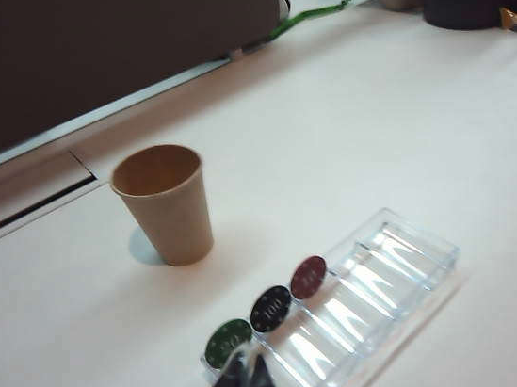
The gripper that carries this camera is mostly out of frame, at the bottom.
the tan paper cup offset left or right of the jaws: 0.09 meters left
